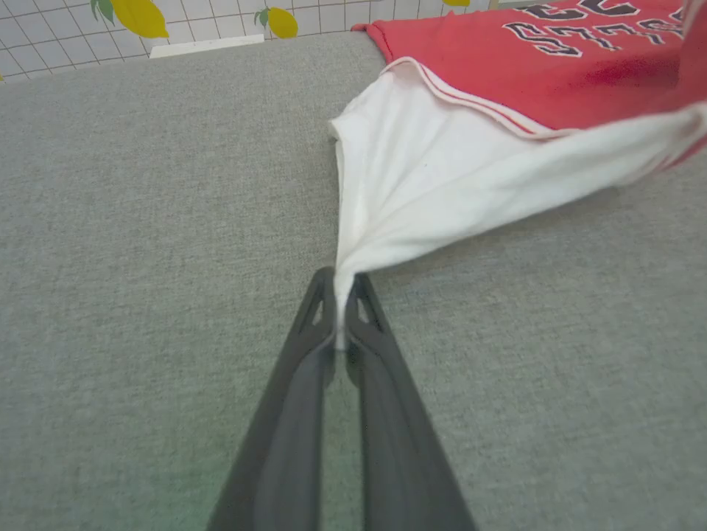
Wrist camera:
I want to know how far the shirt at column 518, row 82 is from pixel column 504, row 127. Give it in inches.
1.9 in
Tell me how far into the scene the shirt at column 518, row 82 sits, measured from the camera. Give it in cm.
18.9 cm
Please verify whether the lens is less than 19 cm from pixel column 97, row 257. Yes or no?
yes
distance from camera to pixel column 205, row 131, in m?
0.175 m
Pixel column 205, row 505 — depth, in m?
0.095 m
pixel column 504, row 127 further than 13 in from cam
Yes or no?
no
